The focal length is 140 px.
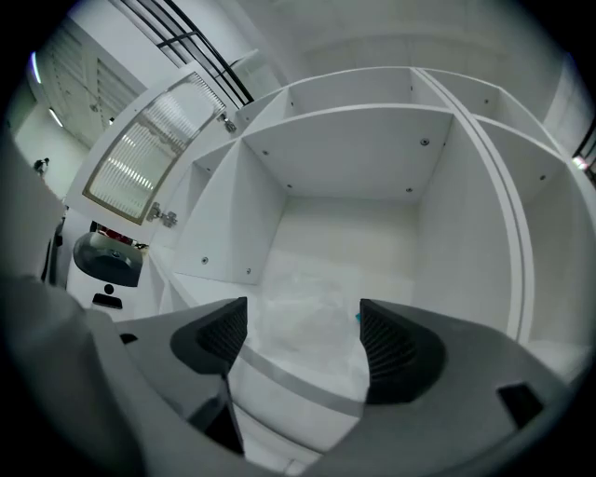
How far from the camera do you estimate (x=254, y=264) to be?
1.213 ft

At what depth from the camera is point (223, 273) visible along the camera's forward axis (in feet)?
0.93

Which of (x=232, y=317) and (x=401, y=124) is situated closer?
(x=232, y=317)

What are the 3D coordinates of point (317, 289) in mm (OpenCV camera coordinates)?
(42, 128, 328)

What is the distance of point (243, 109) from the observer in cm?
46.8

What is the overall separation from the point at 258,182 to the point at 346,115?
0.25 meters

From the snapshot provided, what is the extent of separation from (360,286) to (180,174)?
0.64 meters

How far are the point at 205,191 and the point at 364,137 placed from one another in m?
0.30

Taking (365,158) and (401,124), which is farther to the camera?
(365,158)

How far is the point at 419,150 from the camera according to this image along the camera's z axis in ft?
0.56

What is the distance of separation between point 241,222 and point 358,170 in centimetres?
28.6

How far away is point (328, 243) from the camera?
361 millimetres

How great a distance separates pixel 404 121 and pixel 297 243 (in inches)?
13.92

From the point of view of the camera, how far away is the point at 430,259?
190mm

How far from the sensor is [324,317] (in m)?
0.29

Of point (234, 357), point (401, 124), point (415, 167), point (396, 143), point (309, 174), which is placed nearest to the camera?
point (234, 357)

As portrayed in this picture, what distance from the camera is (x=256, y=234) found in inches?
14.39

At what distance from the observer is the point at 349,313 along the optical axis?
283 millimetres

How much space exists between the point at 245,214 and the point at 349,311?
0.33m

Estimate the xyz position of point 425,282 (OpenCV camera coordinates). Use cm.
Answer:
(22.2, 8.2, 19.4)

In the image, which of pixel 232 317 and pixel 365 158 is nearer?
pixel 232 317

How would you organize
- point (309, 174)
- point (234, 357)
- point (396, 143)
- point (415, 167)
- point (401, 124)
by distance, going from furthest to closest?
point (309, 174), point (415, 167), point (396, 143), point (401, 124), point (234, 357)

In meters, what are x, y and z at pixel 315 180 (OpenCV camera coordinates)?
(0.041, -0.148, 0.354)
